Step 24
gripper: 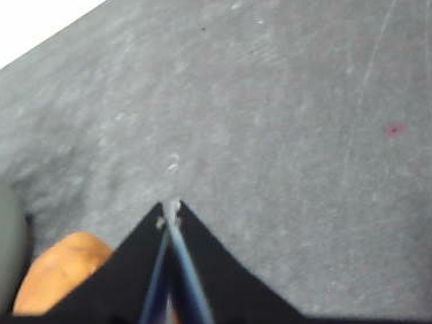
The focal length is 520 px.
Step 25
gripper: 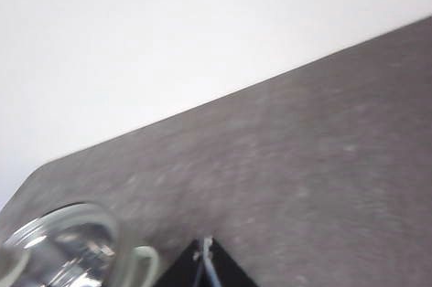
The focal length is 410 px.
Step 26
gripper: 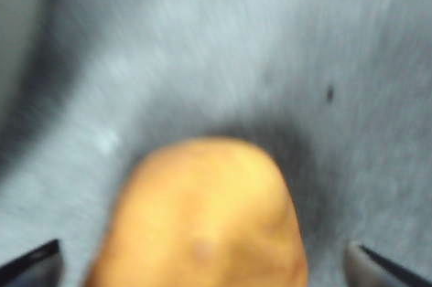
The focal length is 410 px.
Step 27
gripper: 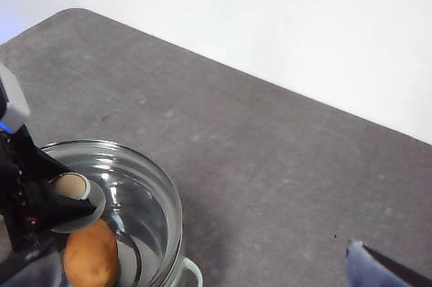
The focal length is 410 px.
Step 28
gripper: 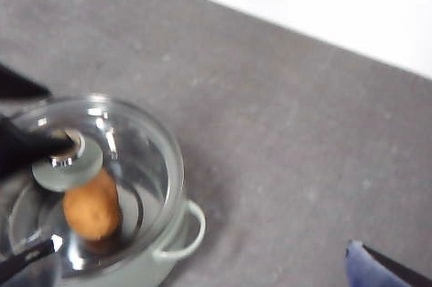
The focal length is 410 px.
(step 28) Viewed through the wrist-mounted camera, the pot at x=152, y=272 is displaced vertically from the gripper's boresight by 0.195 m down.
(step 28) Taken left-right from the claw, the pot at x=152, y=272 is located 0.056 m to the left.
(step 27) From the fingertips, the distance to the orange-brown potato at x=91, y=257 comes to 0.372 m.
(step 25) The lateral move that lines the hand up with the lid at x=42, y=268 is 0.187 m to the left.
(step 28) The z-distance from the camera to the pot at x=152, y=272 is 0.450 m.
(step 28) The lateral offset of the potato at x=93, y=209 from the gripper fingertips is 0.124 m to the left.
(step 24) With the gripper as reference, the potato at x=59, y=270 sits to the left.
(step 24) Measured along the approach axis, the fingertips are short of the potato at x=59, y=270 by 0.095 m.
